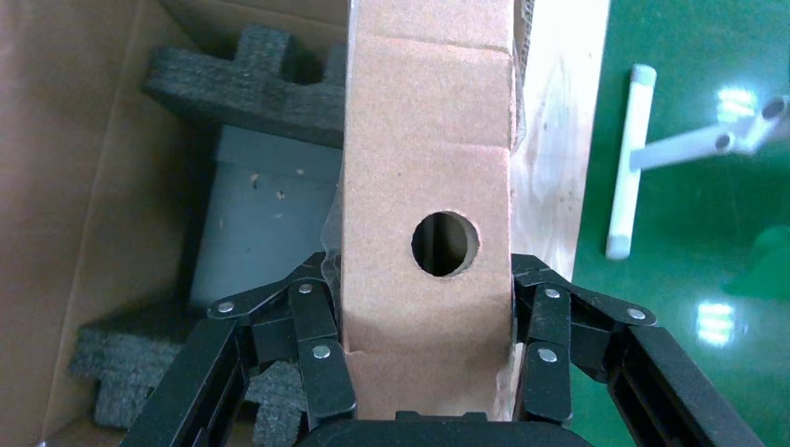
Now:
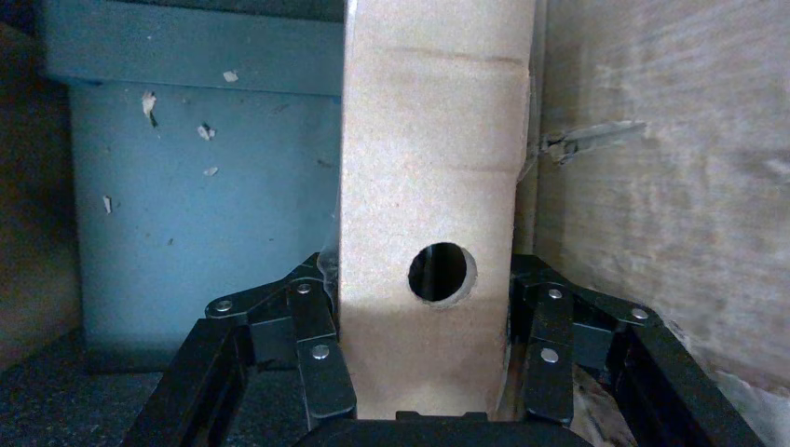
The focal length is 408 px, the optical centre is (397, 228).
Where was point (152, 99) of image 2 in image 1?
[256, 174]
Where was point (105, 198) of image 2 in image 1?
[221, 221]
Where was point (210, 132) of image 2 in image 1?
[282, 195]
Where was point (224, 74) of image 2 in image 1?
[297, 170]
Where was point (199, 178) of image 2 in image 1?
[271, 218]
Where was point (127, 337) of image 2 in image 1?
[212, 301]
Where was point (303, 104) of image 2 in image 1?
[333, 188]
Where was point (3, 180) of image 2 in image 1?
[176, 205]
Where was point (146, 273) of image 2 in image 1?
[231, 266]
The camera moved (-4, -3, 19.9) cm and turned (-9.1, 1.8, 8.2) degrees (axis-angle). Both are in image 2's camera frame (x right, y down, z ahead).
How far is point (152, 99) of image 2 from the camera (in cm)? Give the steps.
Same point in image 1: (256, 174)
Lens distortion: small
Corrected for the turn = (256, 174) rotated by (9.1, -1.8, -8.2) degrees = (226, 128)
Disparity in x = 226 - 152 = 74 px
Pixels from centre = 226 - 397 = -171 px
Depth = (focal length * move right - pixels from centre * move ahead) / disparity = (408 * (-4) - (-171) * 19.9) / 74 = (-1632 - (-3402.9)) / 74 = 1770.9 / 74 = 23.9 cm
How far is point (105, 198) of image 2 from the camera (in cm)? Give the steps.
Same point in image 1: (221, 221)
Lens distortion: small
Corrected for the turn = (221, 221) rotated by (9.1, -1.8, -8.2) degrees = (200, 182)
Disparity in x = 200 - 105 = 95 px
Pixels from centre = 200 - 397 = -197 px
Depth = (focal length * move right - pixels from centre * move ahead) / disparity = (408 * (-4) - (-197) * 19.9) / 95 = (-1632 - (-3920.3)) / 95 = 2288.3 / 95 = 24.1 cm
